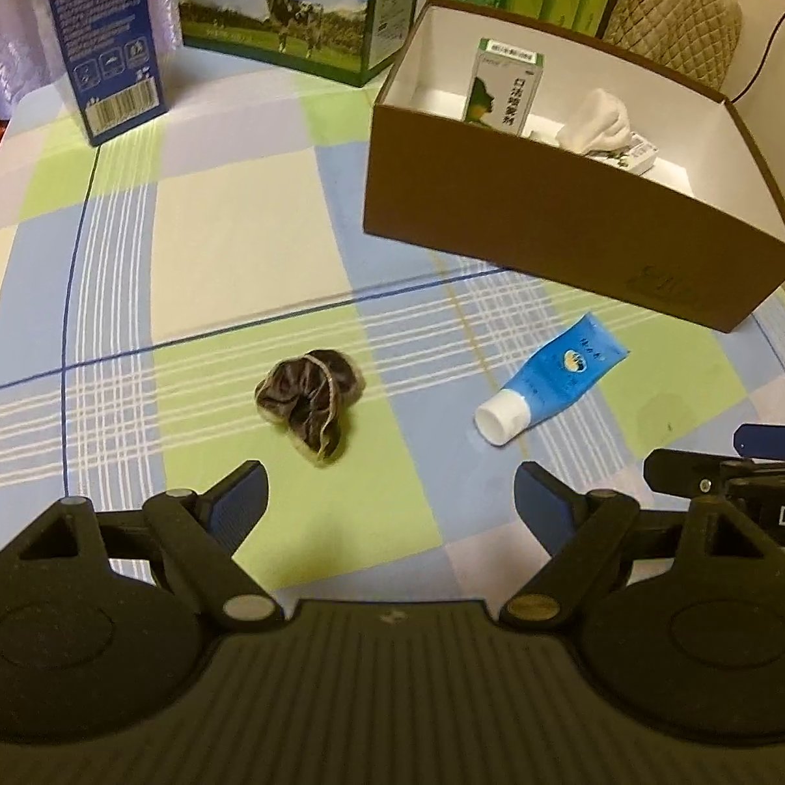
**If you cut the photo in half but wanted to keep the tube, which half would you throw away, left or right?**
Left.

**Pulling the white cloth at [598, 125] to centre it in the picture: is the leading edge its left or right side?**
Left.

